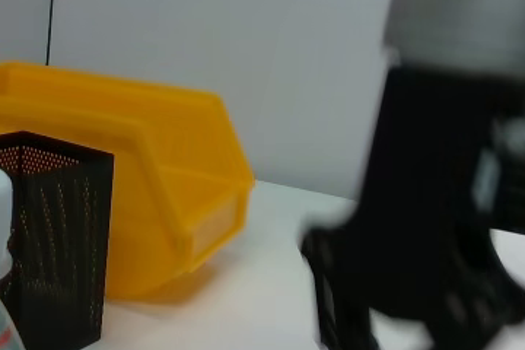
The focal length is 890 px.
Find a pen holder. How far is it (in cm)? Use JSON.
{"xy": [50, 232], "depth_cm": 45.2}
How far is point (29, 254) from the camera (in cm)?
44.3
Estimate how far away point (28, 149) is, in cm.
52.2
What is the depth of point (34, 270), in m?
0.447
